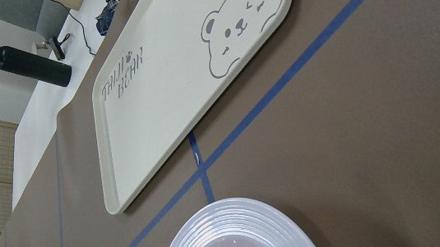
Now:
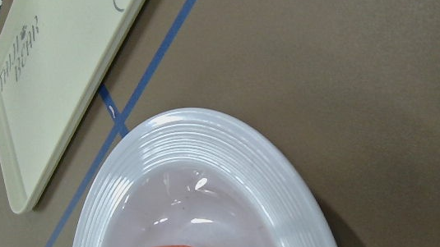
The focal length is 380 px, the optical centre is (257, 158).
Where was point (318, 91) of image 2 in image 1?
[359, 209]
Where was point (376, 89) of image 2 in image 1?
[401, 225]
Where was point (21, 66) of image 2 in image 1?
[124, 86]
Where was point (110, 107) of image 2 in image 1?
[196, 153]
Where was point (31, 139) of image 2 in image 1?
[127, 153]
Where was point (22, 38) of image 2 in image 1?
[127, 61]
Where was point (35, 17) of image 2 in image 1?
[140, 48]
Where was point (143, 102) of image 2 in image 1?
[223, 160]
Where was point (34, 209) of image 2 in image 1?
[124, 212]
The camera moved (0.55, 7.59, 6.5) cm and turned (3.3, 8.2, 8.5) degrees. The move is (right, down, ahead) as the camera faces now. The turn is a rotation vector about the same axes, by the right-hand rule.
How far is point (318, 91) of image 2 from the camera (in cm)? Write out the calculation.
Match in image 1: (359, 209)
Lens distortion: small
Corrected for the turn = (359, 209) rotated by (-3.3, -8.2, -8.5) degrees = (311, 218)
Shift in y = 218 − 91 = 127 px
Pixels from centre = 218 − 158 = 60 px
Depth = (focal length × move down − pixels from centre × move ahead) ÷ shift = (380 × 7.59 − 60 × 6.5) ÷ 127 = (2884.2 − 390) ÷ 127 = 2494.2 ÷ 127 = 19.6 cm
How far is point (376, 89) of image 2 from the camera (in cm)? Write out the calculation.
Match in image 1: (401, 225)
Lens distortion: small
Corrected for the turn = (401, 225) rotated by (-3.3, -8.2, -8.5) degrees = (352, 227)
Shift in y = 227 − 89 = 138 px
Pixels from centre = 227 − 158 = 69 px
Depth = (focal length × move down − pixels from centre × move ahead) ÷ shift = (380 × 7.59 − 69 × 6.5) ÷ 138 = (2884.2 − 448.5) ÷ 138 = 2435.7 ÷ 138 = 17.6 cm
